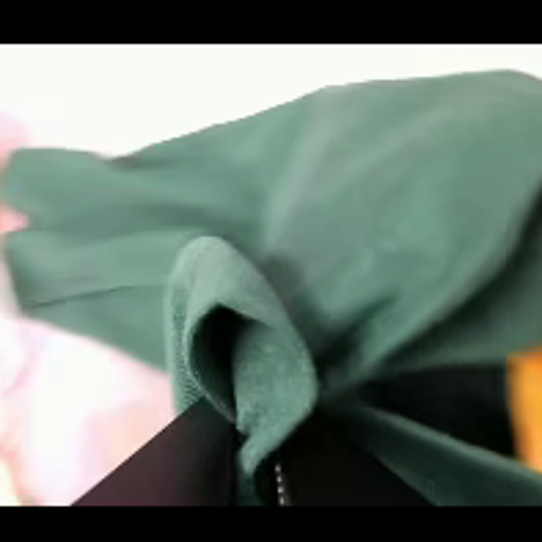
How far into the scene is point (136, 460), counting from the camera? About 13.3 centimeters.
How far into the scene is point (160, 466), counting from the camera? About 13.1 centimeters.
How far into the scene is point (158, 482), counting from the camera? About 12.6 centimeters.
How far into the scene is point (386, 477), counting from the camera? About 13.0 centimeters.
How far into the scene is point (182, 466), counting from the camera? About 13.1 centimeters.
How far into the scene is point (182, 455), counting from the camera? About 13.6 centimeters.
